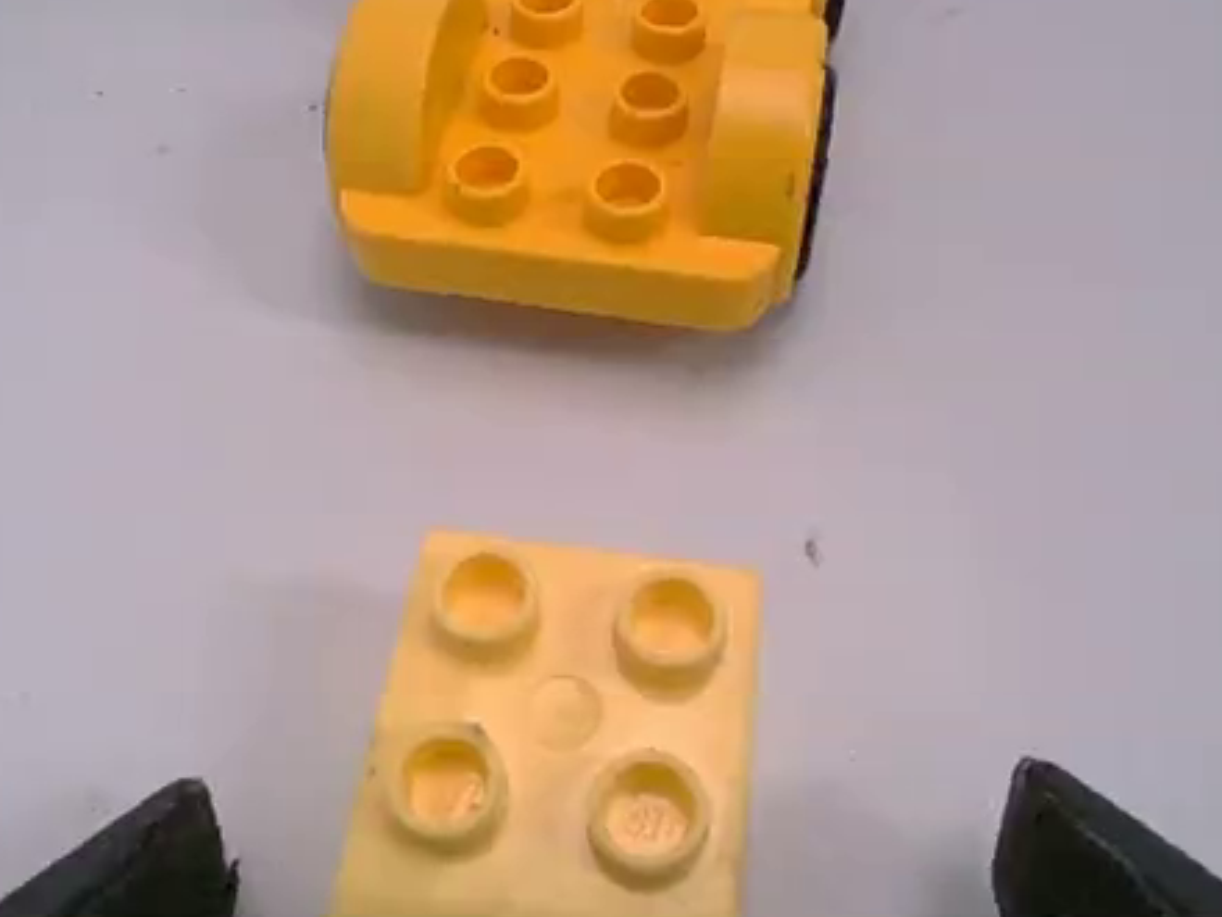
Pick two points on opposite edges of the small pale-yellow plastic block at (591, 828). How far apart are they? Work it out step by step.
Physical size ≈ 3.0 cm
Edges: (353, 808), (746, 842)
Apparent size = √((746 - 353)² + (842 - 808)²) = 394 px
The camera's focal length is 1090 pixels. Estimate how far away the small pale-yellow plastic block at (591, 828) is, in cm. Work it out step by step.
Distance = focal length · physical size / apparent size = 1090 · 3.0 / 394 = 8.3 cm
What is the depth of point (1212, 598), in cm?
11.8
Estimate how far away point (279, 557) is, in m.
0.122
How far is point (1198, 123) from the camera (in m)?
0.160
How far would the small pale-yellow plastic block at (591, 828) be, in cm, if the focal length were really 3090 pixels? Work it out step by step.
Distance = focal length · physical size / apparent size = 3090 · 3.0 / 394 = 23.5 cm
